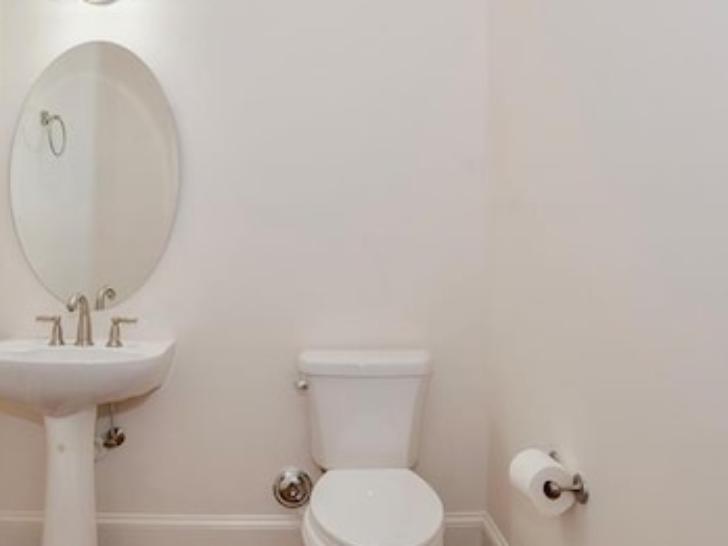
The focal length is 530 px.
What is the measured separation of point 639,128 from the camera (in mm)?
967

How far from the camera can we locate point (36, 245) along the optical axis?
1.78 meters

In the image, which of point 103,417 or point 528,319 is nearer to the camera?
point 528,319

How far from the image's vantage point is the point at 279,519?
5.71 feet

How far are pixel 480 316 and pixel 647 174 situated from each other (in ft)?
3.00

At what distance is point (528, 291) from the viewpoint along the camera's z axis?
144 cm

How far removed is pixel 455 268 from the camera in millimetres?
1781

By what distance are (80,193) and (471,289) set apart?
1.33 metres

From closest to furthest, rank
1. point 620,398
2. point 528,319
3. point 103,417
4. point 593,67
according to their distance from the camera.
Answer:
point 620,398, point 593,67, point 528,319, point 103,417

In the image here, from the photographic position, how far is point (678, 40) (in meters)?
0.88

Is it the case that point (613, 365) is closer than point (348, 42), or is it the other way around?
point (613, 365)

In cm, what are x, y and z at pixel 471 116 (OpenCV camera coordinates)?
(36, -51, 181)

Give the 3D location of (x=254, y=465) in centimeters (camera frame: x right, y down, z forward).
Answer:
(-37, 65, 176)

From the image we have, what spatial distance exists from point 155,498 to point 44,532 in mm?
338

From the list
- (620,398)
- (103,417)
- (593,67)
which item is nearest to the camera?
(620,398)

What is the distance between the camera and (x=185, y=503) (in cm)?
175

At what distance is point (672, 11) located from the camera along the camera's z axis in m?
0.90

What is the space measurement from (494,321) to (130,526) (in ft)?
4.55

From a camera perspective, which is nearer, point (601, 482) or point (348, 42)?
point (601, 482)

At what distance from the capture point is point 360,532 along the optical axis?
1.12 meters

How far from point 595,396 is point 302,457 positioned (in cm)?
104

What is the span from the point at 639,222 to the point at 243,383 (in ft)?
4.24

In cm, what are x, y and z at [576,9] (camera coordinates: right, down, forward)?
(48, -59, 124)
